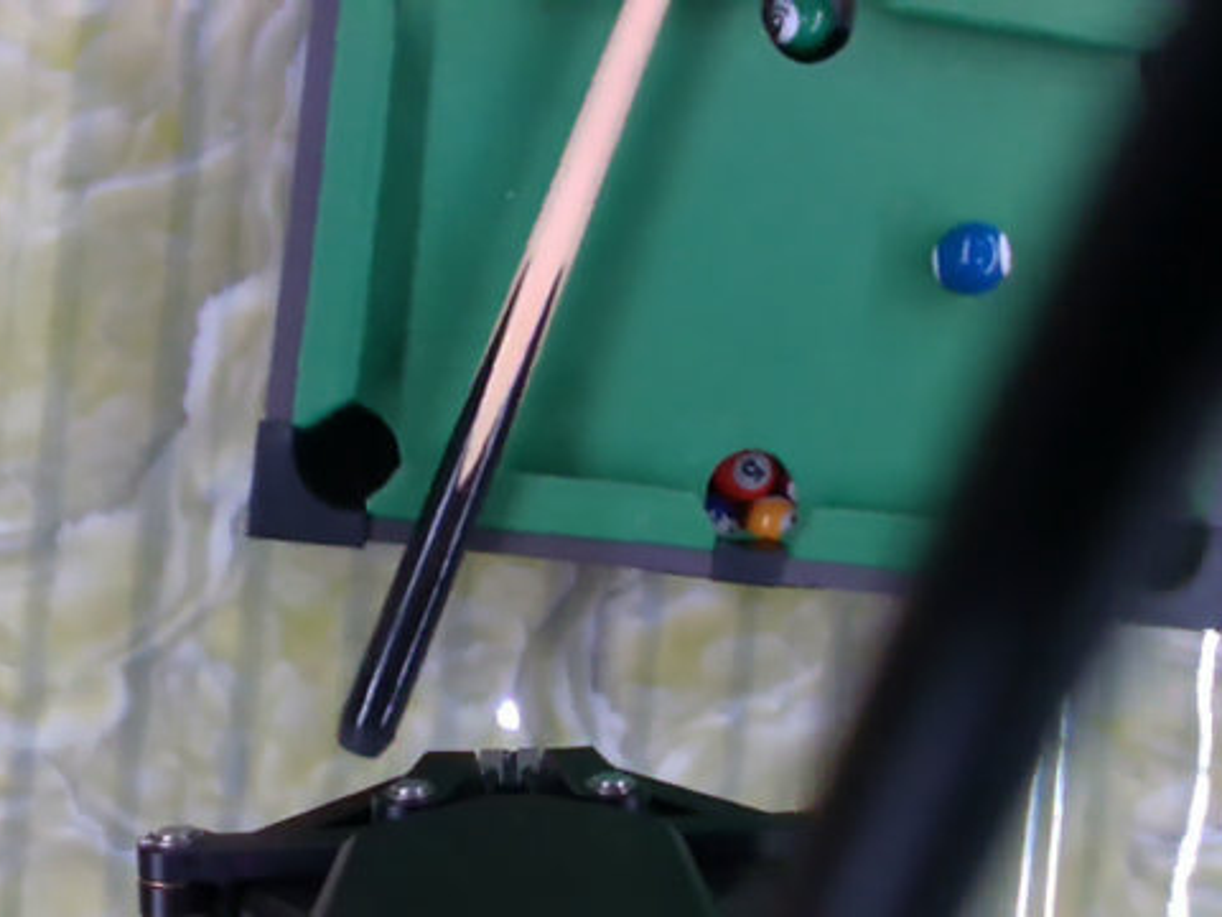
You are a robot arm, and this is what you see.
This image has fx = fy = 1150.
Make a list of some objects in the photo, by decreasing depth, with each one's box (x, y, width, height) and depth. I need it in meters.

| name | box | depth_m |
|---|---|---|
| blue billiard ball | [705, 494, 38, 43] | 0.440 |
| red billiard ball | [713, 451, 79, 51] | 0.439 |
| orange billiard ball | [746, 497, 51, 46] | 0.439 |
| blue billiard ball | [932, 222, 81, 73] | 0.398 |
| wooden cue stick | [339, 0, 333, 757] | 0.370 |

